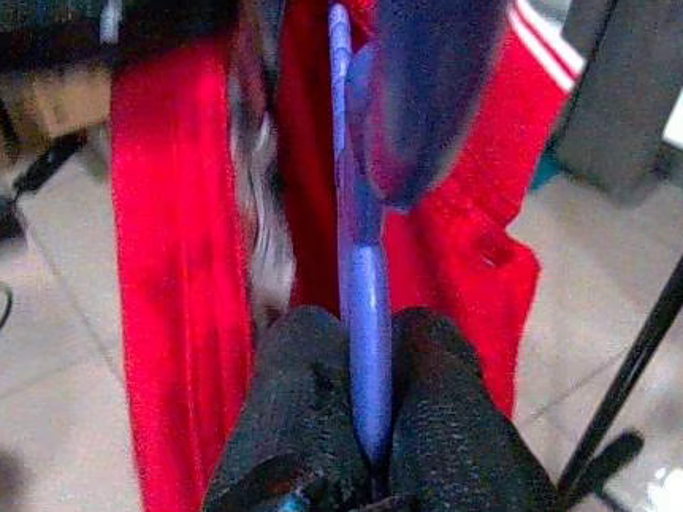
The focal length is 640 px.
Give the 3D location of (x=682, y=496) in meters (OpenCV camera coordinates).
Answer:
(0.504, 0.357, 0.935)

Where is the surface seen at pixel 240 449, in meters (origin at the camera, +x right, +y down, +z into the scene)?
(-0.011, 0.020, 0.065)

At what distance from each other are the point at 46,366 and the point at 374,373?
1128 millimetres

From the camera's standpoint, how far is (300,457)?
2.45 inches

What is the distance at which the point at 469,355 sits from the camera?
80 mm

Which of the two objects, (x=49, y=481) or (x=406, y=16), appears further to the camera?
(x=49, y=481)

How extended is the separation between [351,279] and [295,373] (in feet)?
0.04

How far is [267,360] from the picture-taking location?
77mm

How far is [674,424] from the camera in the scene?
1.02 metres

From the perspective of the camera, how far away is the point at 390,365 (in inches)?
2.85

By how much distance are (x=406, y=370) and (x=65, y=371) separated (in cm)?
110.2

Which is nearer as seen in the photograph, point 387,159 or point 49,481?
point 387,159

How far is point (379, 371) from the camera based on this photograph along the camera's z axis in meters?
0.07

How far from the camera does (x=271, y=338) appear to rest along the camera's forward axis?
0.268 ft

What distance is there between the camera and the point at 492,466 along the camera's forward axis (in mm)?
63

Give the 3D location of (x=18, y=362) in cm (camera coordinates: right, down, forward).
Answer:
(-56.1, 18.4, 107.0)

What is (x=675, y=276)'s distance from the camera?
63.3 centimetres
